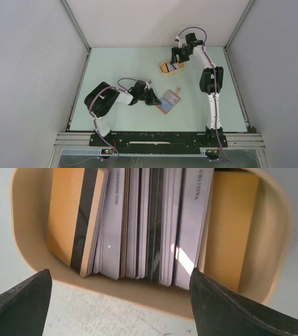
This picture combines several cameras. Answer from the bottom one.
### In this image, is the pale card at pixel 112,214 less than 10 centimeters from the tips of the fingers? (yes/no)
Yes

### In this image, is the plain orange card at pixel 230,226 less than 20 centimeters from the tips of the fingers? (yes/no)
Yes

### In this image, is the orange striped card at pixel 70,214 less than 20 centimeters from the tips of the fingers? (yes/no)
Yes

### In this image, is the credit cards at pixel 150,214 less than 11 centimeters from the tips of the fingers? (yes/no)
Yes

